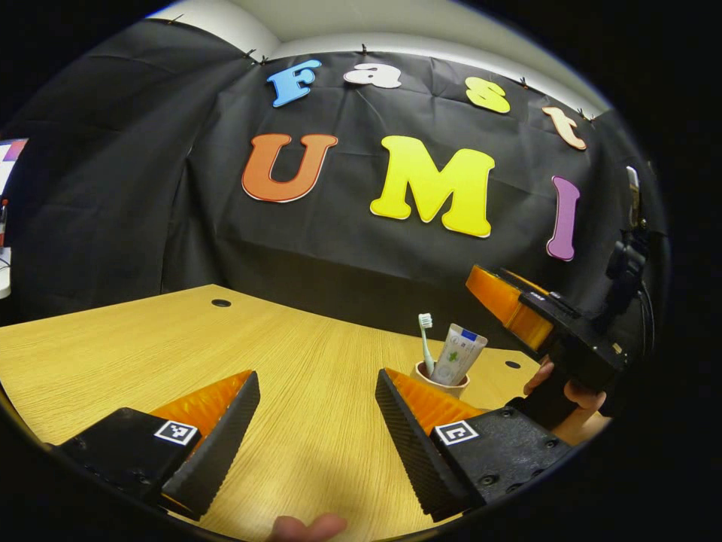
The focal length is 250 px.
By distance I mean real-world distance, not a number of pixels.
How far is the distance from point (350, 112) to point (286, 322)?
0.764 m

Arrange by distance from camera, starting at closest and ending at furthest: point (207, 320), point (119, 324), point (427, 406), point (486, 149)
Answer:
1. point (427, 406)
2. point (119, 324)
3. point (207, 320)
4. point (486, 149)

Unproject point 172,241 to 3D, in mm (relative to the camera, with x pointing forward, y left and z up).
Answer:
(581, 584, 113)

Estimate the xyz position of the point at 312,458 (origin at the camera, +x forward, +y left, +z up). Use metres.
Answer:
(0.158, 0.036, -0.201)

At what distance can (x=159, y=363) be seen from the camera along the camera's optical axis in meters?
0.200

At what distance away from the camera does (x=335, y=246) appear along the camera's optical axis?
24.83 inches

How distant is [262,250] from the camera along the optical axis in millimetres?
633

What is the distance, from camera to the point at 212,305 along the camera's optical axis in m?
0.459

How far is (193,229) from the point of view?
2.035 ft

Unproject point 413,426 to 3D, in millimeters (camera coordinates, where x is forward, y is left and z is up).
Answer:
(83, -26, -76)

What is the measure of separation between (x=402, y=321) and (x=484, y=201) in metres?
0.450

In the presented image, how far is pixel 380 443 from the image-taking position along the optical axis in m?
0.200

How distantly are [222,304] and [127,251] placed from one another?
35.3 centimetres

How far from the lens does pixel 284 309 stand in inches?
23.03

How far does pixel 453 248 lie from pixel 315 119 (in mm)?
640

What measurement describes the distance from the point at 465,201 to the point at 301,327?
566 millimetres

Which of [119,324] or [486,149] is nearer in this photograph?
[119,324]

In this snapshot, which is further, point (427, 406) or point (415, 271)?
point (415, 271)

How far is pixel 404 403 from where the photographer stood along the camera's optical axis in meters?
0.105

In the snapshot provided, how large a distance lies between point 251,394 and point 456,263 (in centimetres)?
60.1

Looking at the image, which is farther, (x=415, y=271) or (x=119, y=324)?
(x=415, y=271)

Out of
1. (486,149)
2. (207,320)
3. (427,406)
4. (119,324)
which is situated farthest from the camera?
(486,149)

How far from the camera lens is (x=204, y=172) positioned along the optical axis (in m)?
0.579
